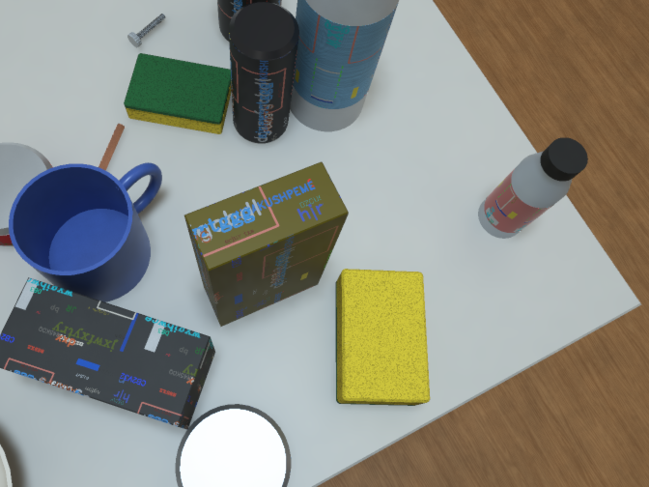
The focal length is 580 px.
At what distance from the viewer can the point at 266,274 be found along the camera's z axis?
40.0 cm

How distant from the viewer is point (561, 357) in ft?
4.054

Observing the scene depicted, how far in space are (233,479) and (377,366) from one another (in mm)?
136

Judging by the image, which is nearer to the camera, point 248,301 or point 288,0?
point 248,301

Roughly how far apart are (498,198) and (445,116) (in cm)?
12.0

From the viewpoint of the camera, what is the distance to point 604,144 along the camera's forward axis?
4.674 ft

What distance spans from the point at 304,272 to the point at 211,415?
12.8 centimetres

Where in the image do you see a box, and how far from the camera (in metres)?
(267,242), 0.342 metres

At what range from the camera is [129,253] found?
17.19 inches

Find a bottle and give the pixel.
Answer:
(532,187)

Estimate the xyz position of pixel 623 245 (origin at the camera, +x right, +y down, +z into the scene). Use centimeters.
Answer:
(66.8, 0.6, 134.0)

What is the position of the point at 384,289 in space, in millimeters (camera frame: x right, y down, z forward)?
(49, 38, 478)

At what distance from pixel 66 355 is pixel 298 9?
1.007 ft

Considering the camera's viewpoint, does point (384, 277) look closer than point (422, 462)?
Yes

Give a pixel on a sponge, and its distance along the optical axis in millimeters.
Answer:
(380, 338), 464 millimeters

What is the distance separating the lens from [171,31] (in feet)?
1.902

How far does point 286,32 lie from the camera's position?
43.3 centimetres

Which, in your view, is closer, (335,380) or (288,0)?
(335,380)

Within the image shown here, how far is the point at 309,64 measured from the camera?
0.478m

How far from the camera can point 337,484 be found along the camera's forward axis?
1097 millimetres
